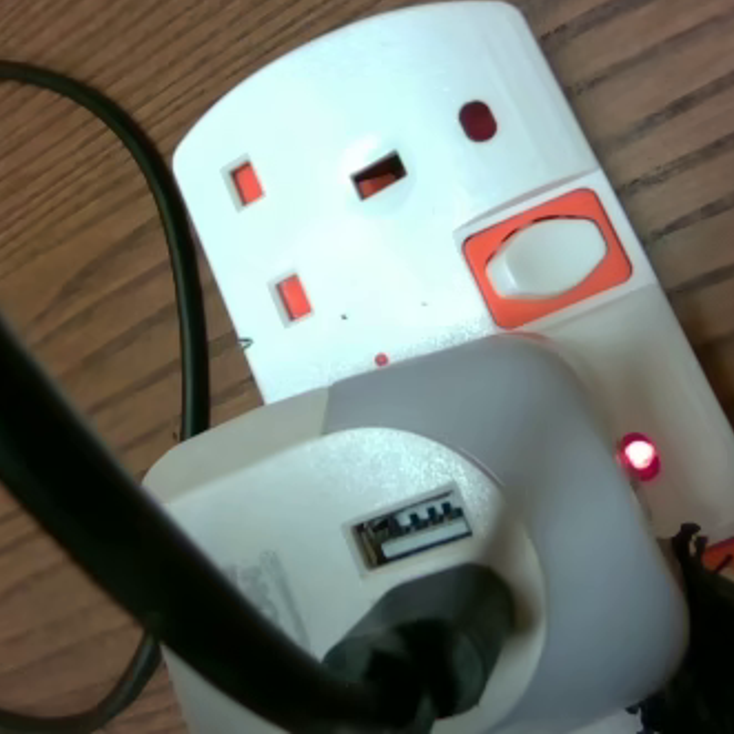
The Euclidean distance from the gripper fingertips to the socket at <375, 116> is 7.4 cm.
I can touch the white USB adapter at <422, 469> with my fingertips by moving 1.3 cm to the right, 2.4 cm up and 0.5 cm back.
